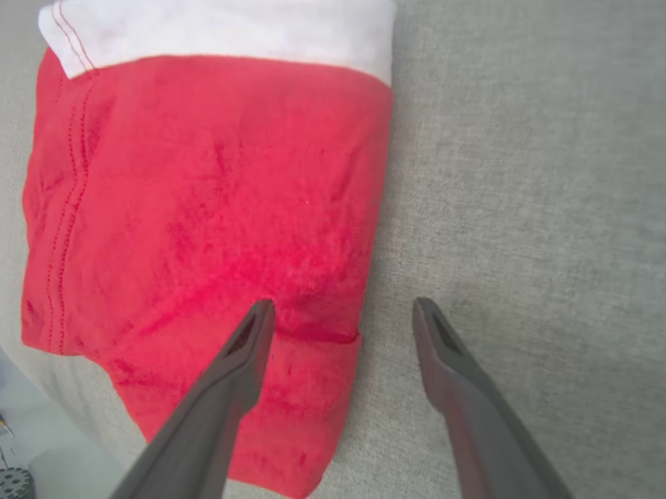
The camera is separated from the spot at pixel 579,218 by ninety-six millimetres.
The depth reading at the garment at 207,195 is one hundred thirty-three millimetres.
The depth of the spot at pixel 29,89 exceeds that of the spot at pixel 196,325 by one hundred sixty-six millimetres.
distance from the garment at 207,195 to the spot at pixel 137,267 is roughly forty-five millimetres
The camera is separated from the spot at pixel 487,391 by seventy millimetres.
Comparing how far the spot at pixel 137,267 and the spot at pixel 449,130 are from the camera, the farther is the spot at pixel 137,267.
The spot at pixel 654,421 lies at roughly eighty-six millimetres from the camera.
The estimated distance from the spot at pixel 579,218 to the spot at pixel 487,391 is sixty millimetres.
